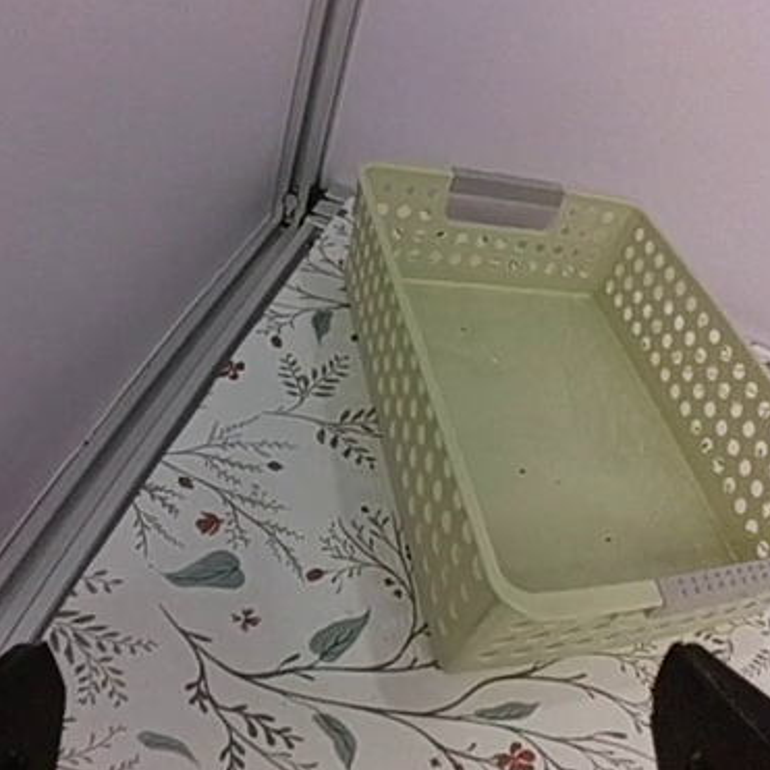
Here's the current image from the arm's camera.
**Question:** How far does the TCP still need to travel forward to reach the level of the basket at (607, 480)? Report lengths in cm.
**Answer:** Approx. 23.9 cm.

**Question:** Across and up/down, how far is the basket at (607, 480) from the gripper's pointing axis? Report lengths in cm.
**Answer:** Right 13.9 cm, down 14.5 cm.

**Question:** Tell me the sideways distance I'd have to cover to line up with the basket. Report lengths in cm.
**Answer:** Right 13.9 cm.

